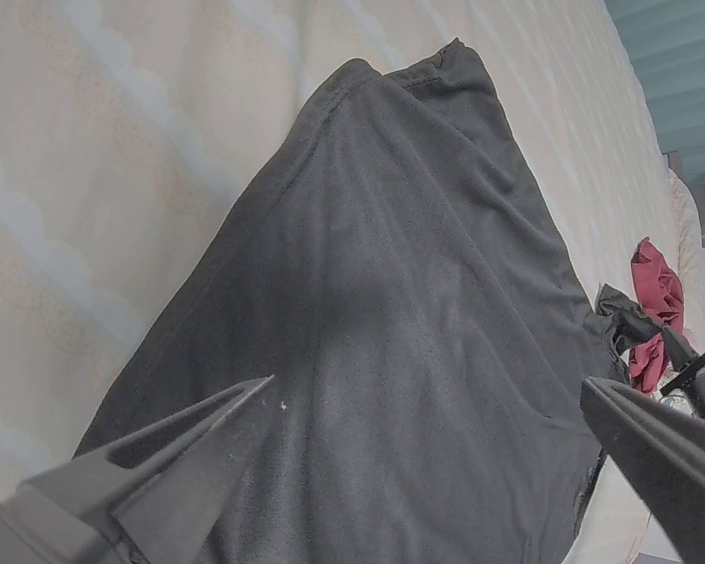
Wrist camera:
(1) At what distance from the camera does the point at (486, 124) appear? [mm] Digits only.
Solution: 237
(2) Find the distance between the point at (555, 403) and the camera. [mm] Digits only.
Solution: 314
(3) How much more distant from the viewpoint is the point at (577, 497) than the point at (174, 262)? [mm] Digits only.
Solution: 226
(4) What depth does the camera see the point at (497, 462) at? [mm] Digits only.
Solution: 260
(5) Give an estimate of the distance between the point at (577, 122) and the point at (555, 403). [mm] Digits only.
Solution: 386
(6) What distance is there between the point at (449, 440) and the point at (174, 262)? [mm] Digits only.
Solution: 209
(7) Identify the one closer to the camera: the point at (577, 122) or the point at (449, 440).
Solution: point at (449, 440)
